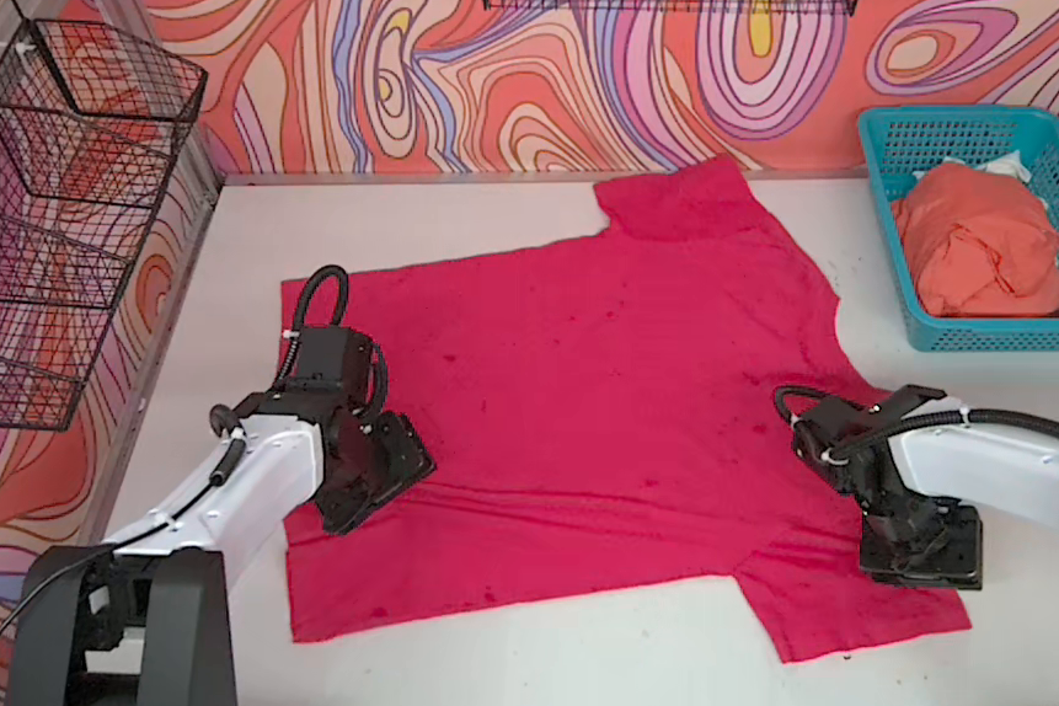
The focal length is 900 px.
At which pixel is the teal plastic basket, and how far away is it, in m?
(894, 148), 1.207 m
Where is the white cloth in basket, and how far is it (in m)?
(1016, 172), 1.203 m
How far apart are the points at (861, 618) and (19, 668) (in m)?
0.68
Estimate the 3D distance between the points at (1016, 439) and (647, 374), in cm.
50.1
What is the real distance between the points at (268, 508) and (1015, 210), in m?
0.94
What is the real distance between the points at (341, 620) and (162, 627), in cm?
45.4
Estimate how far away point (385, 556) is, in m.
0.89
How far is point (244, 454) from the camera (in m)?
0.58
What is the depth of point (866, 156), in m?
1.13
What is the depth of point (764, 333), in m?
1.07
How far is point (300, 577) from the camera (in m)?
0.88
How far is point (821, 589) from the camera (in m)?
0.89
